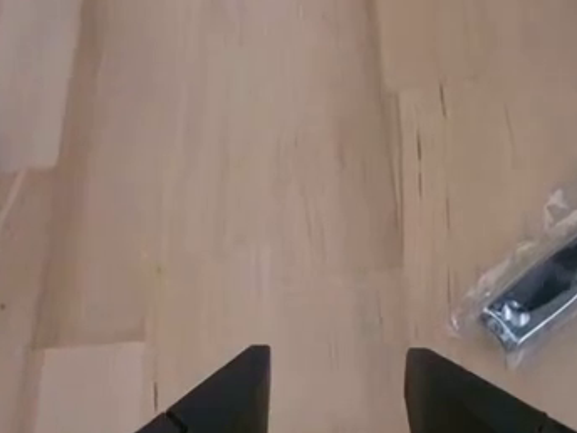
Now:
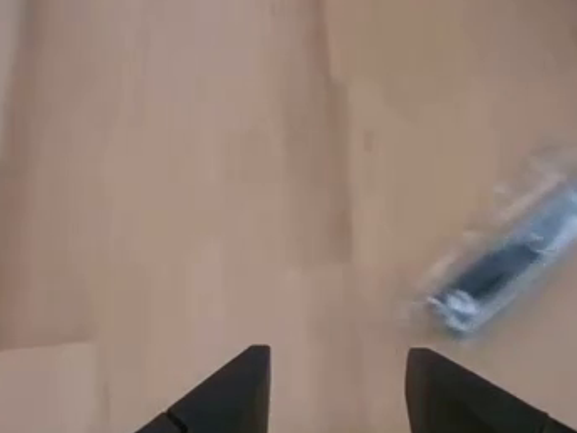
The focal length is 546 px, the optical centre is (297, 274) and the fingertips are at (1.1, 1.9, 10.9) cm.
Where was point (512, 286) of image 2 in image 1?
[565, 297]
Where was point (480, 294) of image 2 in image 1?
[532, 305]
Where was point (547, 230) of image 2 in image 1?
out of view
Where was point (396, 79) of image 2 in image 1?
[450, 86]
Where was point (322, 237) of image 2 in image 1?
[371, 244]
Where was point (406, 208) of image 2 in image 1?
[458, 217]
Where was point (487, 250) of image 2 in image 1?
[541, 261]
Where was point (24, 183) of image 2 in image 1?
[80, 186]
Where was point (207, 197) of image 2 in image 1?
[256, 202]
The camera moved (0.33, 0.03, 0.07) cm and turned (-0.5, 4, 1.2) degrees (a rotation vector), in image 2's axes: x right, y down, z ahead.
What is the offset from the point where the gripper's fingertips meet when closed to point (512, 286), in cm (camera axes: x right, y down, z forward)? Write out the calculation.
Same point in image 1: (565, 297)
Lens distortion: small
Without the rotation = (565, 297) rotated by (0.5, -4, -1.2) degrees = (519, 287)
Parallax in x = 519 − 512 = 7 px, too small to triangulate
Depth by eye ≈ 17.0 cm
Right of the camera = (x − centre x) × depth ÷ focal length = (512 − 297) × 17.0 ÷ 546 = 6.7 cm
Down from the camera = (y − centre y) × depth ÷ focal length = (286 − 274) × 17.0 ÷ 546 = 0.4 cm
From the fingertips = (right, down, depth) − fingertips = (6.7, 0.4, 17.0) − (1.1, 1.9, 10.9) = (5.6, -1.5, 6.1) cm
Between the fingers? no
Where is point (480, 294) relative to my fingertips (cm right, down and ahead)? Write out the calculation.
Same point in image 1: (532, 305)
Lens distortion: small
Without the rotation = (532, 305) rotated by (0.5, -4, -1.2) degrees = (489, 295)
Parallax in x = 489 − 480 = 9 px, too small to triangulate
Depth by eye ≈ 16.7 cm
Right of the camera = (x − centre x) × depth ÷ focal length = (480 − 297) × 16.7 ÷ 546 = 5.6 cm
Down from the camera = (y − centre y) × depth ÷ focal length = (294 − 274) × 16.7 ÷ 546 = 0.6 cm
From the fingertips = (right, down, depth) − fingertips = (5.6, 0.6, 16.7) − (1.1, 1.9, 10.9) = (4.5, -1.3, 5.8) cm
Between the fingers? no
